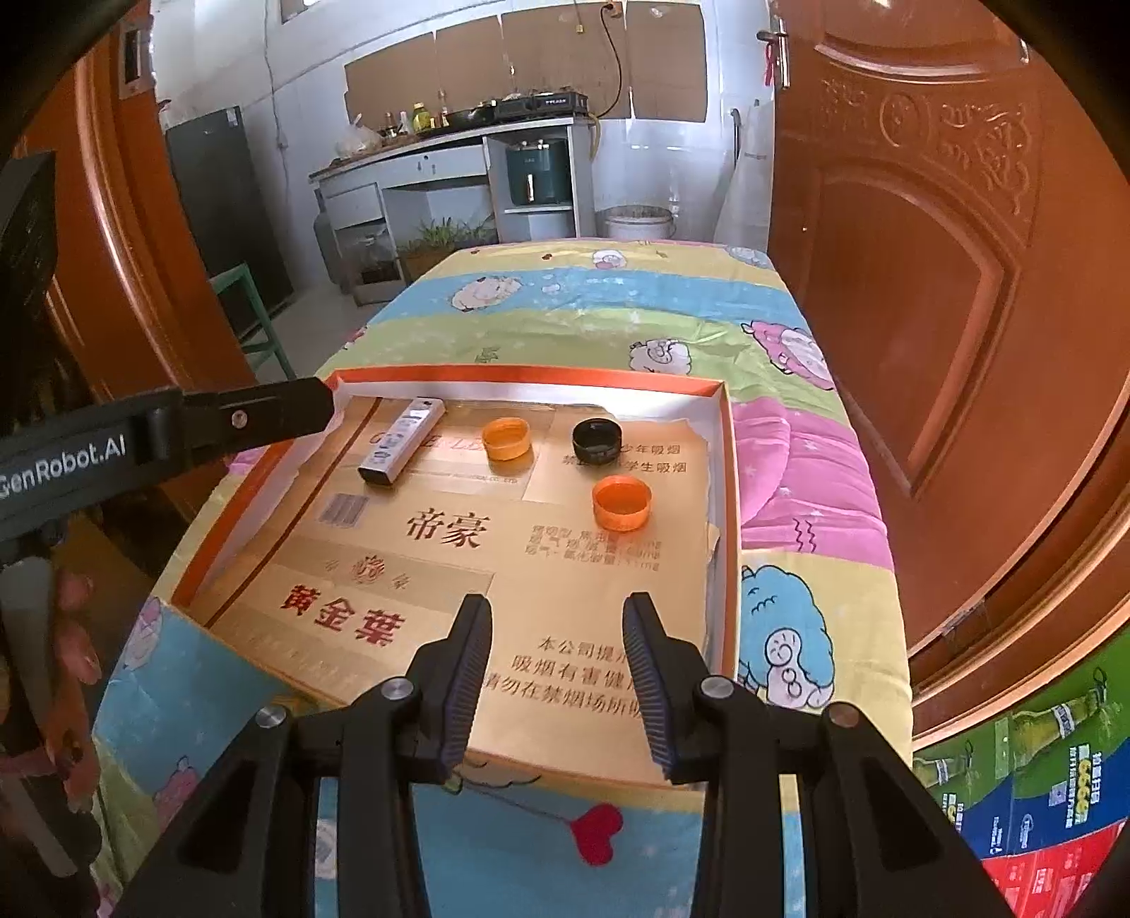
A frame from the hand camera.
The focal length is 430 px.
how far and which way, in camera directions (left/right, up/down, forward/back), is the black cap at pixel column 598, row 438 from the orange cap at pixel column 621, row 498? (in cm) 1.0 centimeters left, then 3.6 centimeters up, then 2.8 centimeters forward.
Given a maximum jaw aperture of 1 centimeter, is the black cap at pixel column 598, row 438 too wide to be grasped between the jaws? Yep.
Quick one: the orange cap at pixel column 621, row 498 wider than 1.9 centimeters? Yep.
